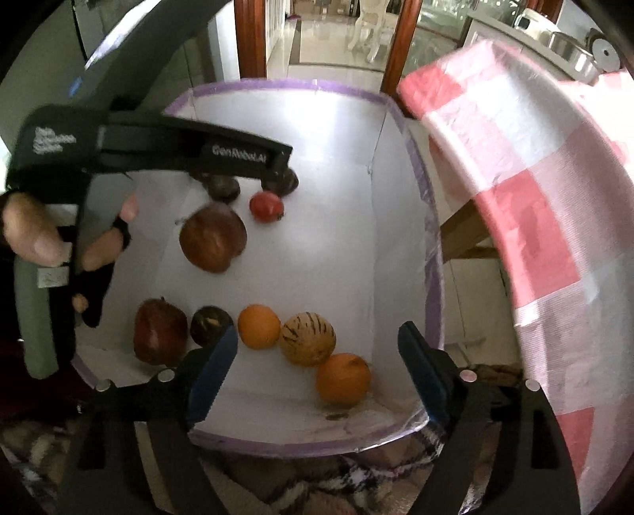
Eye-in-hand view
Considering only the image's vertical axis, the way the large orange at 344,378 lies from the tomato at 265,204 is down.
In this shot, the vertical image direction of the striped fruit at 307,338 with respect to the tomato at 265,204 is down.
